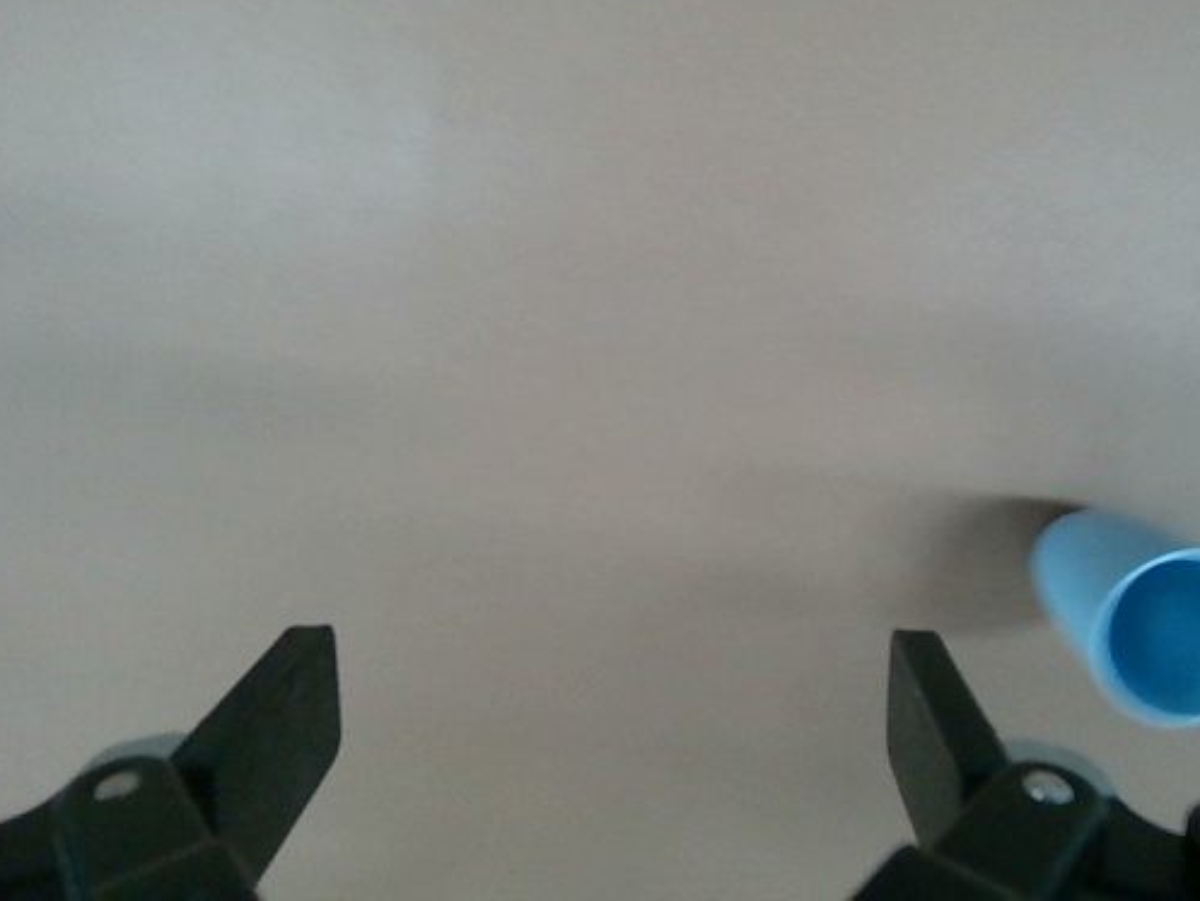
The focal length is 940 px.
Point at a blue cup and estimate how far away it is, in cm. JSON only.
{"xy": [1177, 624], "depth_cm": 44.3}
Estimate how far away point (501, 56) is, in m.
0.47
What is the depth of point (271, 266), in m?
0.48
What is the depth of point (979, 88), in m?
0.47
